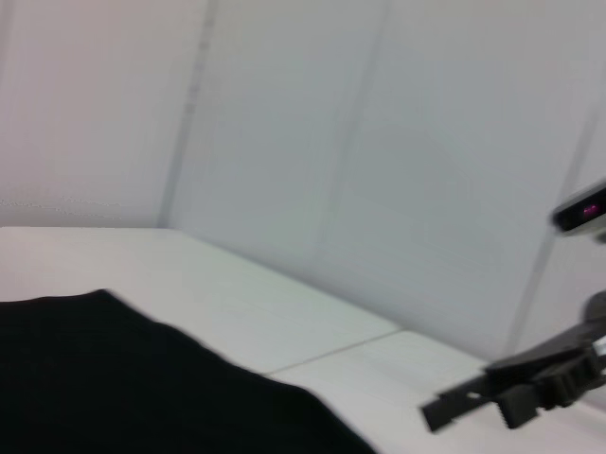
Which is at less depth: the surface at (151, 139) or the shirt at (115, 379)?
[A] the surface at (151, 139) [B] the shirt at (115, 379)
[B]
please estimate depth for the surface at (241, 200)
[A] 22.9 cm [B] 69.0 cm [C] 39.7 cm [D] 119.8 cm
[D]
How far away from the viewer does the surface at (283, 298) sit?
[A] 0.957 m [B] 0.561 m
[A]
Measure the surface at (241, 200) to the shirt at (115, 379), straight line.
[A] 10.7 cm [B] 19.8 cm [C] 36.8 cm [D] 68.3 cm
[D]
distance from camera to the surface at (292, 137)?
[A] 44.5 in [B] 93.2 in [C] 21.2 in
[A]
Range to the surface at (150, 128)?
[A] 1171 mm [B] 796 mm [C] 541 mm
[A]
